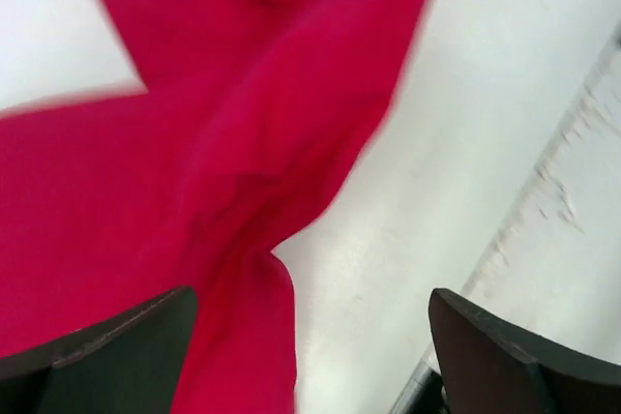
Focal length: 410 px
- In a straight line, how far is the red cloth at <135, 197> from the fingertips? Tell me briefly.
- About 25.2 cm.
